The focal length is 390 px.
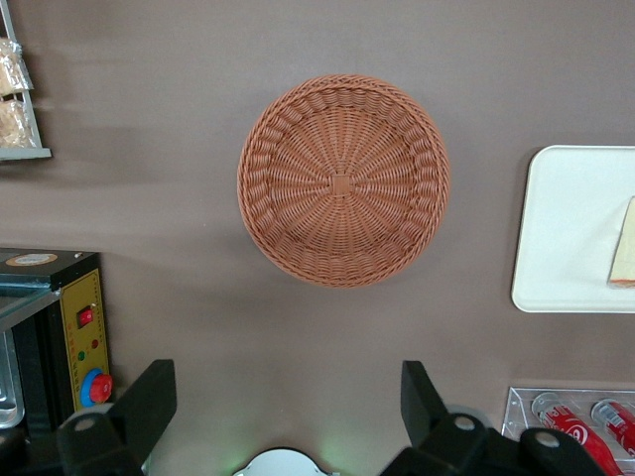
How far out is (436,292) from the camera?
62.7cm

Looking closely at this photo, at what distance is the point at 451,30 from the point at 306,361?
55.6cm

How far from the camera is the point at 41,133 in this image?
57.0 cm

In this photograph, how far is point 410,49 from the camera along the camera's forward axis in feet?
1.764

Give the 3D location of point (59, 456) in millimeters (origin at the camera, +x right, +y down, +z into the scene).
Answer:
(-65, 53, 96)

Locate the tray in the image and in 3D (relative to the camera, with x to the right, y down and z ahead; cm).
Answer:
(570, 228), at (39.1, -2.3, 59.8)

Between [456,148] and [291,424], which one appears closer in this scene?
[456,148]

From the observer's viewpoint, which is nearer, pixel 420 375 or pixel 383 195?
pixel 420 375

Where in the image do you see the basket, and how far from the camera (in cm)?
[342, 180], 57.0 cm

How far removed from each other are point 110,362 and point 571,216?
797 millimetres

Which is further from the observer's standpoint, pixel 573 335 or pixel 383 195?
pixel 573 335

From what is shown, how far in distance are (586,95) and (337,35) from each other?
36.9cm

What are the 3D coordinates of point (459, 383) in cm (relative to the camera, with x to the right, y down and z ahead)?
(24.4, 24.5, 66.9)

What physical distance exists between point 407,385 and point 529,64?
57.2cm

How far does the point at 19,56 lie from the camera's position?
526 mm

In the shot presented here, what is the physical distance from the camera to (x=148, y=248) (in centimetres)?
61.2

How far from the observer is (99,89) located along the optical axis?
0.554m

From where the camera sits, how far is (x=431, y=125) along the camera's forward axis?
50.8 cm

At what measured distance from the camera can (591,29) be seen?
531 millimetres
